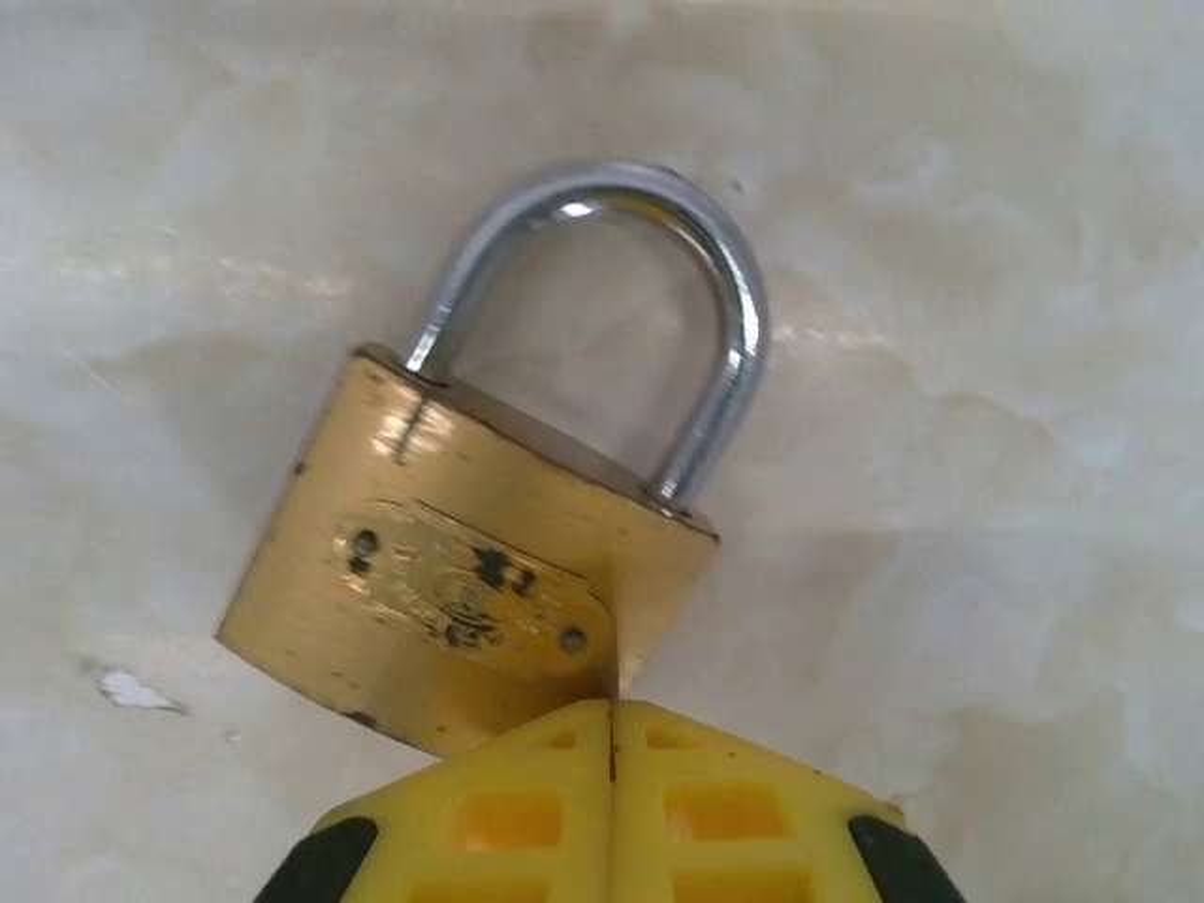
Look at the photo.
1. Edge to edge, how wide is the brass padlock, in centimeters? Tell me briefly.
Roughly 4.6 centimetres.
2. how long is the brass padlock actually, not in the image
In centimeters, please. Tell me briefly.
Roughly 7.4 centimetres.
